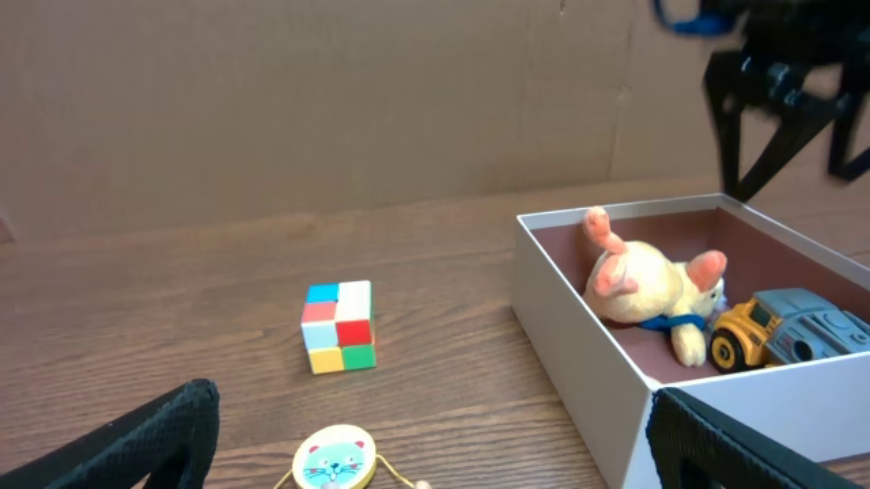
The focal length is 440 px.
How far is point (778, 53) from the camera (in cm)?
23.1
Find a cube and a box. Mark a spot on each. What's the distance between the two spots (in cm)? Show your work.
Cube: pixel (336, 311), depth ≈ 32.4 cm
Box: pixel (802, 402), depth ≈ 22.3 cm
Gap across the image ≈ 26.2 cm
Depth gap = 32.4 − 22.3 = 10.1 cm
Distance = √(gap across the image² + depth gap²) = √(26.2² + 10.1²) = 28.1 cm
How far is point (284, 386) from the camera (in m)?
0.329
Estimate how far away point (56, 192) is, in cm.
53.4
